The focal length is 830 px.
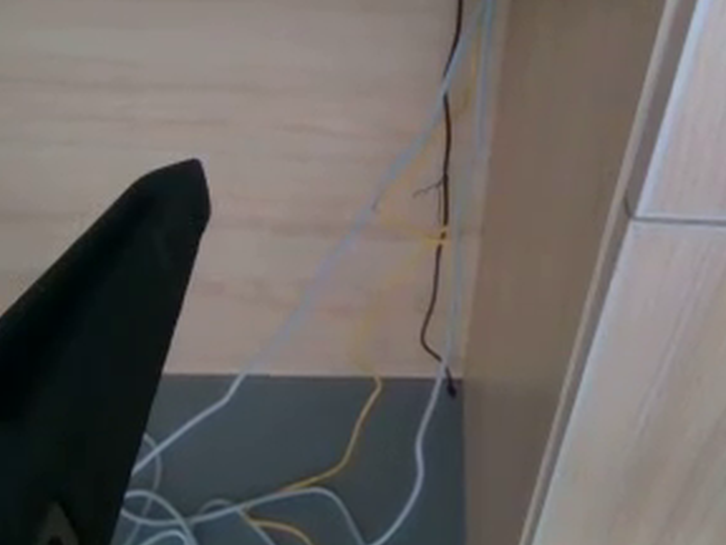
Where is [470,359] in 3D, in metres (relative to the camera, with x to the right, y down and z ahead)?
(0.137, 0.109, 1.071)

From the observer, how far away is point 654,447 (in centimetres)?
49.9

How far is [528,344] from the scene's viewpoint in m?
0.60

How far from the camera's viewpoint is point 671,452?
1.645ft

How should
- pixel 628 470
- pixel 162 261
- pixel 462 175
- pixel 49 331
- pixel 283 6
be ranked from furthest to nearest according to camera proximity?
1. pixel 462 175
2. pixel 283 6
3. pixel 628 470
4. pixel 162 261
5. pixel 49 331

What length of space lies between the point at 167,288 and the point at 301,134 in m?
0.83

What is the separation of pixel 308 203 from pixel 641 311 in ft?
2.13

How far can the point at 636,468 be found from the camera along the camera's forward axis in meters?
0.52

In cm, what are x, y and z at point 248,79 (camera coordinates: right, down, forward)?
(-11.9, -20.4, 89.0)

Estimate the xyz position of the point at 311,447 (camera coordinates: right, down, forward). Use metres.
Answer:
(-0.067, 0.234, 1.170)

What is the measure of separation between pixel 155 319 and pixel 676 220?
0.968ft

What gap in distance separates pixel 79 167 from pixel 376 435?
0.51 m

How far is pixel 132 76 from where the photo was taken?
2.947 feet

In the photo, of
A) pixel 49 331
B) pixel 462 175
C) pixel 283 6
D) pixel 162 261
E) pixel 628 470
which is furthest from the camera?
pixel 462 175

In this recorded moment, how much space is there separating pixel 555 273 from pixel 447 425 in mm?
694

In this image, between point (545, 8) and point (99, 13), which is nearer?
point (545, 8)

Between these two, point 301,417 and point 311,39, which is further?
point 301,417

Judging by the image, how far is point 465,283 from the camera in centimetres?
105.6

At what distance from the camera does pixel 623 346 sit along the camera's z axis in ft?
1.40

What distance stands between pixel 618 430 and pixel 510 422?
0.673 ft

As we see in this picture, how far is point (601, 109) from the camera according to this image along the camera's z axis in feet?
1.31

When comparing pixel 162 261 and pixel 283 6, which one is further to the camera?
pixel 283 6

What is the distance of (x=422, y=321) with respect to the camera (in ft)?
3.74
